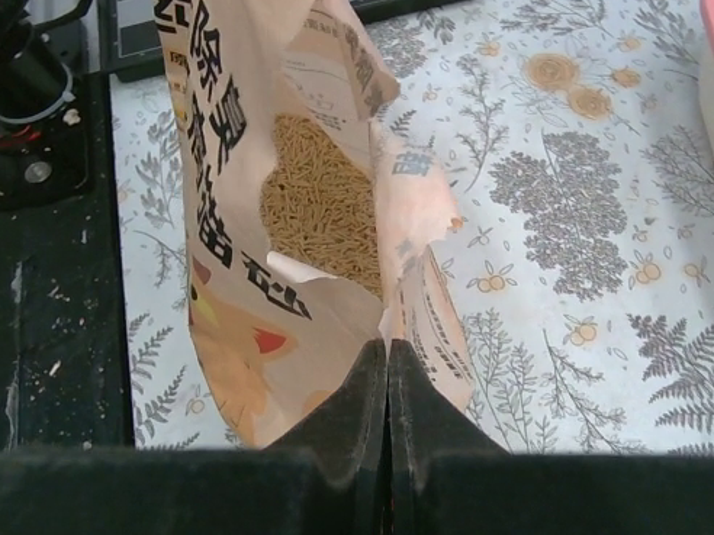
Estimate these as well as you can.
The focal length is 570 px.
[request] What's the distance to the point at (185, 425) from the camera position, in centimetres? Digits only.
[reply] 33.3
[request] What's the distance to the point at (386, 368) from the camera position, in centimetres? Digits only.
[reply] 12.1
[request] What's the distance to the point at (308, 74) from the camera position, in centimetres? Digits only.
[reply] 13.2
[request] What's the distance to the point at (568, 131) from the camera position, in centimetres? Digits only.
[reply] 39.9
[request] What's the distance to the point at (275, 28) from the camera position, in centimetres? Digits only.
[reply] 13.2
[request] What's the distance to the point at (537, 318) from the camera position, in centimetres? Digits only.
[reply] 33.5
